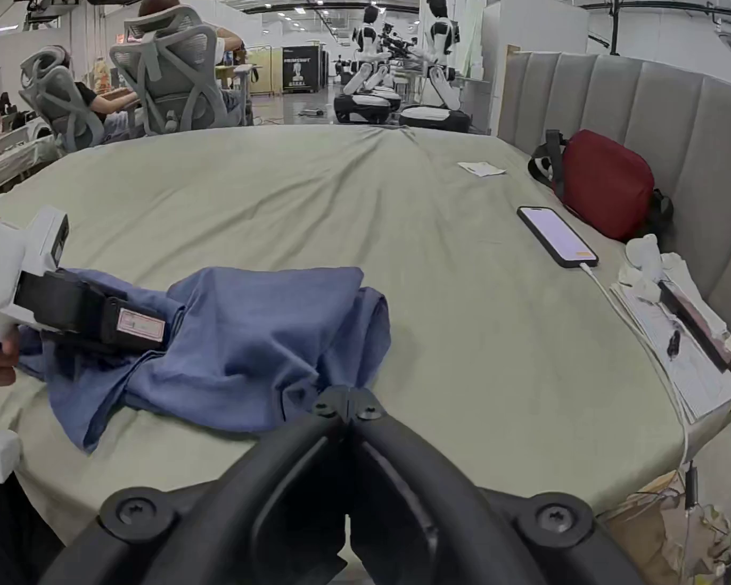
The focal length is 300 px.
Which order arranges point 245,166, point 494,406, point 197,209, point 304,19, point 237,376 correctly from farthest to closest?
point 304,19 > point 245,166 > point 197,209 > point 494,406 > point 237,376

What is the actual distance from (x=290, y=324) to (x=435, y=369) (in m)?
0.12

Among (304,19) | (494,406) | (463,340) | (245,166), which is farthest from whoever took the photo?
(304,19)

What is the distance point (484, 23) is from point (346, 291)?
393.7 centimetres

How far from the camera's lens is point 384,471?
6.8 centimetres

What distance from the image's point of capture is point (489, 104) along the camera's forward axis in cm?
254.7

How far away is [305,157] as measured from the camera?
0.64 metres

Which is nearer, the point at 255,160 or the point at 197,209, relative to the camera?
the point at 197,209

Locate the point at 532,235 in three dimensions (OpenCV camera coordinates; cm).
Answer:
(26.0, -8.3, 42.0)

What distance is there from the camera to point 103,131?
3.691 ft

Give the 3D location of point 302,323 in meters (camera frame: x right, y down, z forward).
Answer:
(-0.039, 0.020, 0.184)

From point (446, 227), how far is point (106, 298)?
40.5 cm

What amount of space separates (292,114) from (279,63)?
2.83 meters

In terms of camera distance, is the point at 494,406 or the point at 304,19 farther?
the point at 304,19

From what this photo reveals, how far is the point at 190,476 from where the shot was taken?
151mm

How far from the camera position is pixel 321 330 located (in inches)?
7.26

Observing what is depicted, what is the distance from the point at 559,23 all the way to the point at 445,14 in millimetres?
1171

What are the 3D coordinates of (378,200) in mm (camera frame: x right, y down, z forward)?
(21, -147, 469)

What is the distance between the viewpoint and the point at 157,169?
58.0 cm

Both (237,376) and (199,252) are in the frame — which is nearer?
(237,376)

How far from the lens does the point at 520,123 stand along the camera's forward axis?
0.81 m

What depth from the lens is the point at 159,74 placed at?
0.81m

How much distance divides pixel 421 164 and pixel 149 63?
3.761 ft
